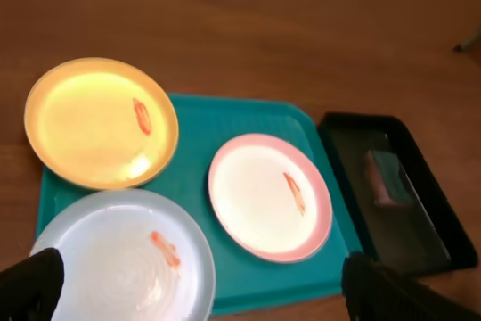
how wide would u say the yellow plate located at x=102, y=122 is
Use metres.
0.184m
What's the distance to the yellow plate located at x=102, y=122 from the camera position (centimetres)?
38.2cm
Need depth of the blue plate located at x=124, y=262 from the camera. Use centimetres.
31.2cm
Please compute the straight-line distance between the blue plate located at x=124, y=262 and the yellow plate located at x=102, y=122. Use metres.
0.182m
